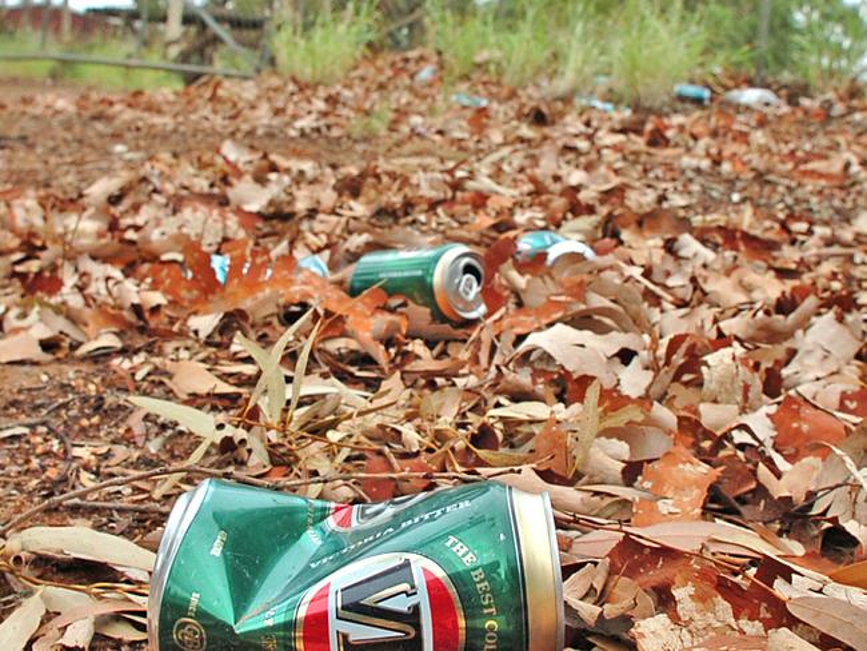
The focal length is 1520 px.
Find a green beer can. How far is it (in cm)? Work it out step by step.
Position in the image: (427, 279)
Opposite edges: (355, 267), (480, 287)
Size in pixels = sqrt((480 - 355)^2 + (287 - 267)^2) = 127 px
True size ≈ 11.0 cm
Distance from the camera = focal length * true size / size in pixels = 1520 * 11.0 / 127 = 131.7 cm
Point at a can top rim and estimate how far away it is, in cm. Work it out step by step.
Position in the image: (459, 283)
Opposite edges: (456, 244), (463, 319)
Size in pixels = sqrt((463 - 456)^2 + (319 - 244)^2) = 75 px
True size ≈ 6.5 cm
Distance from the camera = focal length * true size / size in pixels = 1520 * 6.5 / 75 = 131.7 cm
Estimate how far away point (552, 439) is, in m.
1.057
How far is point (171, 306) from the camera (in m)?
1.366
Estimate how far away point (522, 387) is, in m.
1.181
